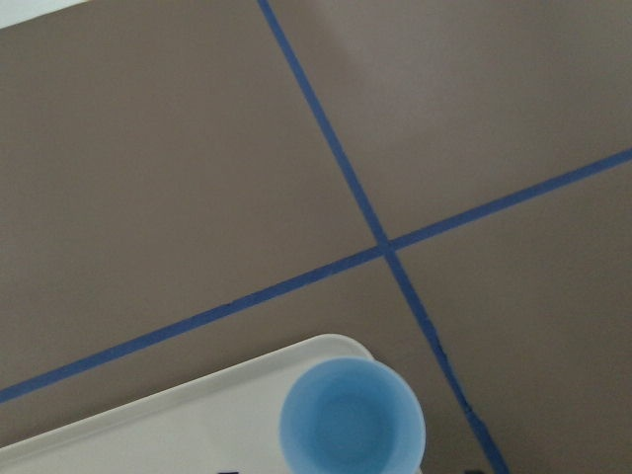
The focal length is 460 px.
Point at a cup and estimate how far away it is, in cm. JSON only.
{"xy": [352, 419], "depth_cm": 31.0}
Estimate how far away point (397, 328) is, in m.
0.341
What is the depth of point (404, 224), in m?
0.373
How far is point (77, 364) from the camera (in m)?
0.347
